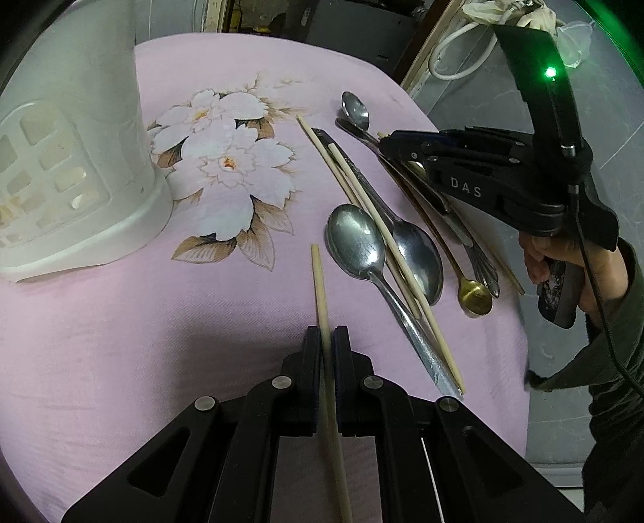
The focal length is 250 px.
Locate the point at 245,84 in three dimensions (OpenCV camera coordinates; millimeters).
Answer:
(-87, -208, 207)

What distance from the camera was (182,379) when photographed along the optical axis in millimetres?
102

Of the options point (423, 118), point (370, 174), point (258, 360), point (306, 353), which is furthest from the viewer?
point (423, 118)

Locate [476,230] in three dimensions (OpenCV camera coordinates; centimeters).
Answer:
(14.1, -3.8, 19.5)

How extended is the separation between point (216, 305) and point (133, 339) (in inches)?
2.11

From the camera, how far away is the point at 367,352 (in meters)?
0.135

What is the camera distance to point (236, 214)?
0.479 feet

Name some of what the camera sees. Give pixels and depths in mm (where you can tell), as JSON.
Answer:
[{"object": "pink cloth", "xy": [161, 342], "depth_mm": 106}, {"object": "chopstick", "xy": [322, 290], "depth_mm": 141}, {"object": "white utensil holder", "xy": [81, 181]}]

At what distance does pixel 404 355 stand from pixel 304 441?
78mm

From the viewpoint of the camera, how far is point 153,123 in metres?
0.159

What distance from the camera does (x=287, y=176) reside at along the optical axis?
17.3 centimetres

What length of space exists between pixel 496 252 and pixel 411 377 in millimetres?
151

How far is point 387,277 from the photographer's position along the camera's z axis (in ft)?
0.510

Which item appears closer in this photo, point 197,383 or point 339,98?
point 197,383

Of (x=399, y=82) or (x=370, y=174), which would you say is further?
(x=399, y=82)

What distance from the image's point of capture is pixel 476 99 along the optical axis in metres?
0.555

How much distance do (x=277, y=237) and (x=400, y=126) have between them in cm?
21.5

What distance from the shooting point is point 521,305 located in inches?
7.08
